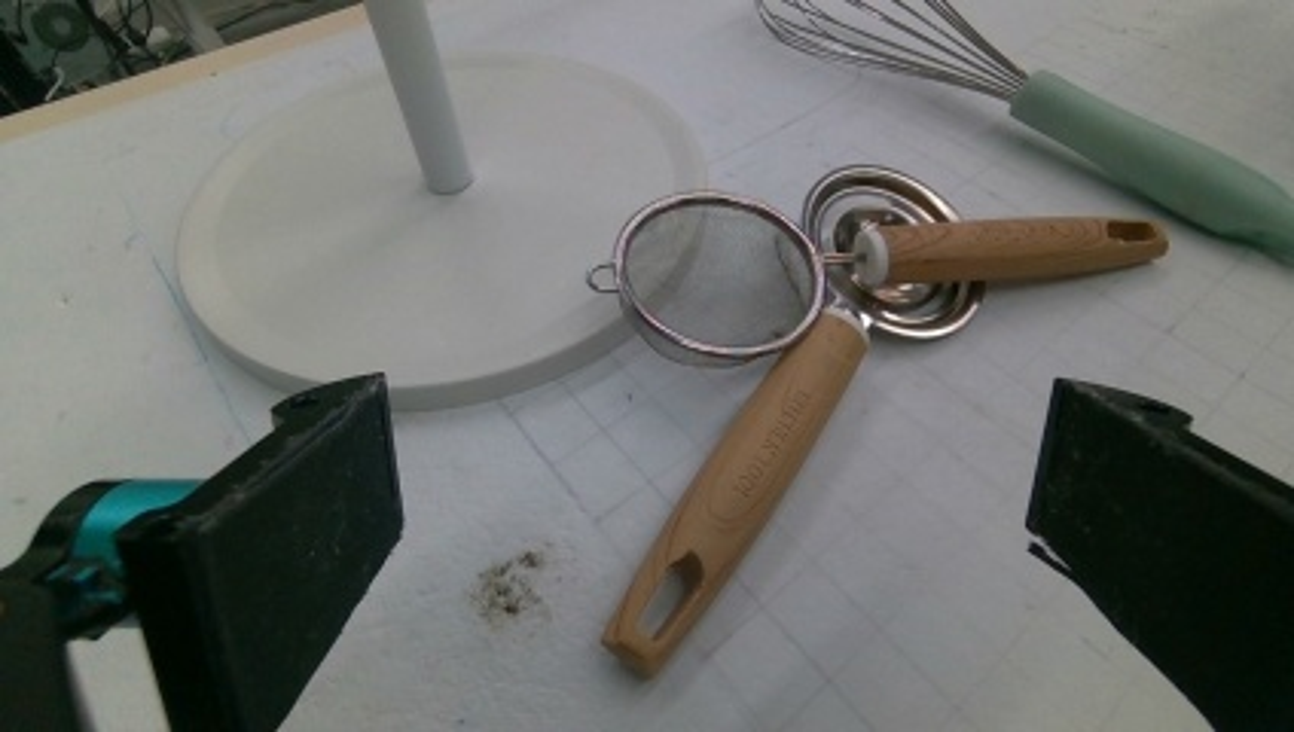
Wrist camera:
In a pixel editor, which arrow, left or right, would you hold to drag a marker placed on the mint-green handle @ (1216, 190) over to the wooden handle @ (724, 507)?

Left

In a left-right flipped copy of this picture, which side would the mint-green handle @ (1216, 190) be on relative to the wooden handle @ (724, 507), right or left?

Left

